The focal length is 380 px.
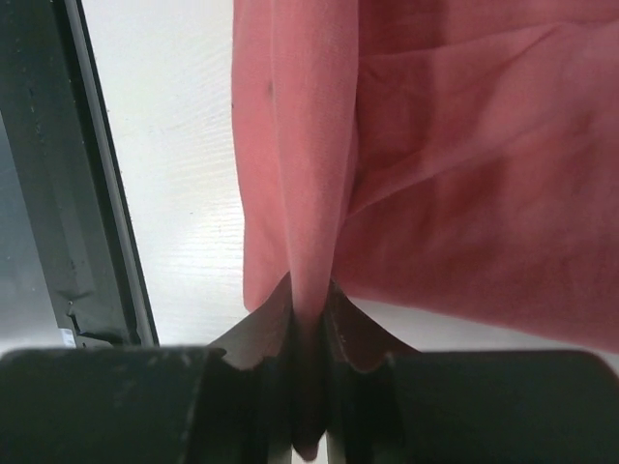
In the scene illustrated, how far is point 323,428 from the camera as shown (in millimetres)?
106

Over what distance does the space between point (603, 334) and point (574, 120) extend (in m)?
0.08

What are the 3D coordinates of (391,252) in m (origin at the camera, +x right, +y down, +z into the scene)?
(0.035, 0.007, 0.167)

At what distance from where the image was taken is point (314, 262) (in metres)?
0.12

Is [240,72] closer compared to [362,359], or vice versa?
[362,359]

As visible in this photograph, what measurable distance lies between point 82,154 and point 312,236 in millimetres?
266

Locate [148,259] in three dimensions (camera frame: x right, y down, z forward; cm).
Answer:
(-12.5, 1.8, 28.2)

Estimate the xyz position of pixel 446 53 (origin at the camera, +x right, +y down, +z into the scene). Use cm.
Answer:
(5.1, -7.0, 14.3)

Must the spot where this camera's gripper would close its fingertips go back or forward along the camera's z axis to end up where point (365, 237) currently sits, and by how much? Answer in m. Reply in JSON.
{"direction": "forward", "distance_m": 0.021}

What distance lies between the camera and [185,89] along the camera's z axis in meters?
0.22

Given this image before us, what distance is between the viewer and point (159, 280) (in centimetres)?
28.0

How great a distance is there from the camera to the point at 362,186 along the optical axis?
0.17m

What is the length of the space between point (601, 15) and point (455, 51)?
0.04 metres

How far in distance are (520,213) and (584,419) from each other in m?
0.13

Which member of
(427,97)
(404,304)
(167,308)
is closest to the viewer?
(427,97)

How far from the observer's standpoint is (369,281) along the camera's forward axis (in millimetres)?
173

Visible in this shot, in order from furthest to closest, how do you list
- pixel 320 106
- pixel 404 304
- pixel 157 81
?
pixel 157 81, pixel 404 304, pixel 320 106

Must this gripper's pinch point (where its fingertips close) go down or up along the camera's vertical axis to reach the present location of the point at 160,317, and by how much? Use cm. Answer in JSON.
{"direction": "down", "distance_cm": 4.6}

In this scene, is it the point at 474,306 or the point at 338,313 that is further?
the point at 474,306

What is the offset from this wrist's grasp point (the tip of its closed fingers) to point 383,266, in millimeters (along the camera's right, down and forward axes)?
(33, -4, 20)

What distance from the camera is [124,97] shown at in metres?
0.26

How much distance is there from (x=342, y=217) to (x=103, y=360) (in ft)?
0.46

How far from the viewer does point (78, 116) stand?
0.29 m

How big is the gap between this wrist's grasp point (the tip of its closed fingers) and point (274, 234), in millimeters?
54

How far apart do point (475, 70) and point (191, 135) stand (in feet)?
0.54

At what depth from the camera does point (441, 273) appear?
0.520 ft
